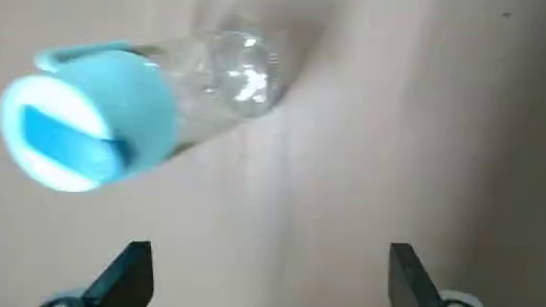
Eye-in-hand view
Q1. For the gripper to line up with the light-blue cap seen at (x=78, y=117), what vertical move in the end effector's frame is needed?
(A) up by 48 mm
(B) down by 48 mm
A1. A

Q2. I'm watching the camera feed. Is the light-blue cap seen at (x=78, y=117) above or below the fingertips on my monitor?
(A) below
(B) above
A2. B

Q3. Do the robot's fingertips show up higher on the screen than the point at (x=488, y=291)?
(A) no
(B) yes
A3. B

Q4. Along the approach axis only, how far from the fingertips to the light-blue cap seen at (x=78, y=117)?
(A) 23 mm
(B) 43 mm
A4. A

